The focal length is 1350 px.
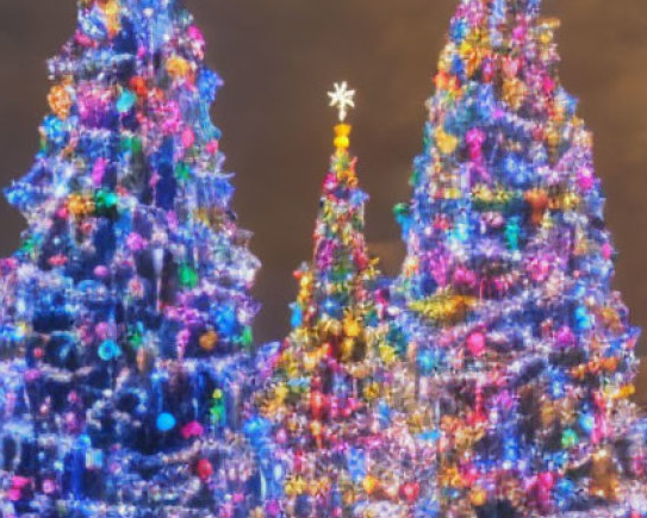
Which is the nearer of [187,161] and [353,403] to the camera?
[187,161]

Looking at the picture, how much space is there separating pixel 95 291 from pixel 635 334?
8.98 metres

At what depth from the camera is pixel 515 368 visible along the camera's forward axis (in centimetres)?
2114

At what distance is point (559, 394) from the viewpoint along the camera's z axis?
69.6 feet

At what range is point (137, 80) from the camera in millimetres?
19198

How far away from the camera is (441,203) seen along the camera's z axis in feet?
72.9

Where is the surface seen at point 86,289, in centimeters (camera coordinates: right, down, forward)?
(-326, 42, 1864)

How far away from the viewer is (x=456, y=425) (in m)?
21.3

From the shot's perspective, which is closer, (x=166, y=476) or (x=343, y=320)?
(x=166, y=476)

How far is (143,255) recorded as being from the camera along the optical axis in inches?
751

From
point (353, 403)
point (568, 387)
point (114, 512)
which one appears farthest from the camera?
point (353, 403)

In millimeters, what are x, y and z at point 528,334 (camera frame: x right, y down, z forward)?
(3214, 1174, 21318)

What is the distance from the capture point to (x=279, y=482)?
1933 centimetres

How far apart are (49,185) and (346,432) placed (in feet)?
44.5

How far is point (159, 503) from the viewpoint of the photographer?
1826 centimetres

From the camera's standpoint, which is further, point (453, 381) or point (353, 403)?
point (353, 403)

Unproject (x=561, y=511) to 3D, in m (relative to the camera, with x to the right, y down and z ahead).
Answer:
(3.65, 3.86, 20.97)

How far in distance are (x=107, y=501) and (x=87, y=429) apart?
101cm

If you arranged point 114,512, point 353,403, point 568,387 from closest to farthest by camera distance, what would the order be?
point 114,512 < point 568,387 < point 353,403

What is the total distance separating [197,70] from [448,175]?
4816 mm

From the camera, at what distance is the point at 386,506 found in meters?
21.7

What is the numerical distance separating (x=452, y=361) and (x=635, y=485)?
3514mm

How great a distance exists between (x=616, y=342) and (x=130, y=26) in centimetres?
916
